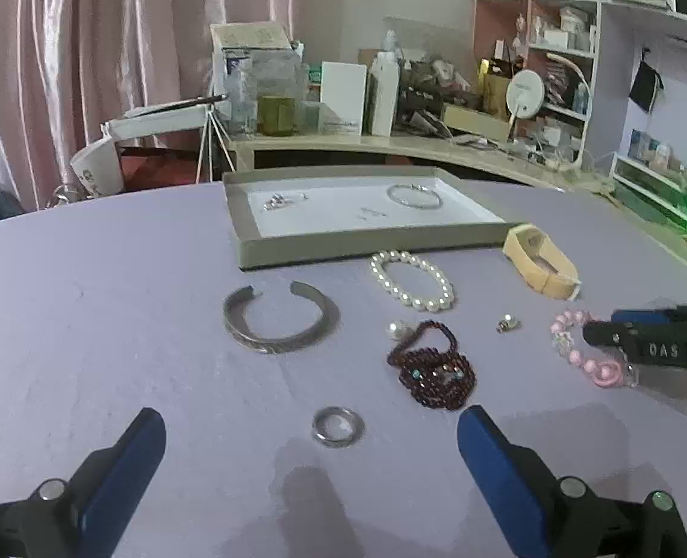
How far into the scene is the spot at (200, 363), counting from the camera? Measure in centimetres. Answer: It's roughly 19.5 centimetres from the lens.
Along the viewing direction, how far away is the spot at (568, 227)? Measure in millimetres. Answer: I'd say 461 millimetres.
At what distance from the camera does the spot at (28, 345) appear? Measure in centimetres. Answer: Somewhere near 18.5 centimetres.
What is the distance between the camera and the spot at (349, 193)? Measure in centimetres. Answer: Roughly 45.0 centimetres from the viewpoint.
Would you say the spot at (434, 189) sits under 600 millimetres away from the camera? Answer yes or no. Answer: yes
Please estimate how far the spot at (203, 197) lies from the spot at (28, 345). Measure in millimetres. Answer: 278 millimetres
